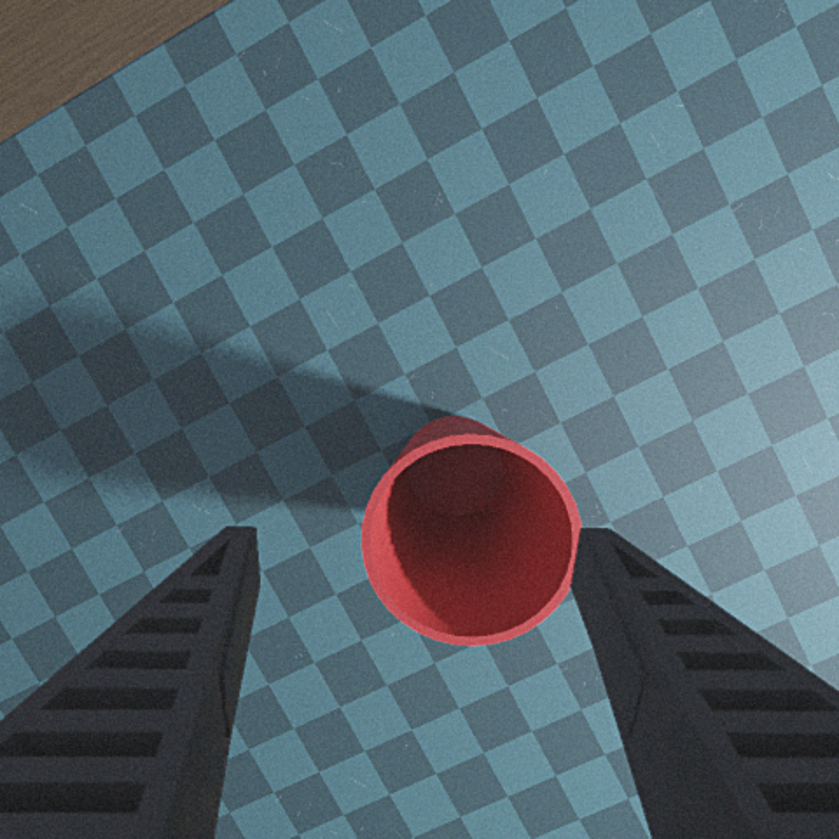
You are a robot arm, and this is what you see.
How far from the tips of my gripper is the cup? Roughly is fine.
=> 19 centimeters
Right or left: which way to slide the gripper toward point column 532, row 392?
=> right
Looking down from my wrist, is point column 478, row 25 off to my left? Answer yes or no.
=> no
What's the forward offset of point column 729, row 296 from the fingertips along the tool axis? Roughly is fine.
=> 20 centimeters
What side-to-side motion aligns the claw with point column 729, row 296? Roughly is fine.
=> right: 15 centimeters
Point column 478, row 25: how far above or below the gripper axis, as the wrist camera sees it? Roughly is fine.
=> up: 9 centimeters
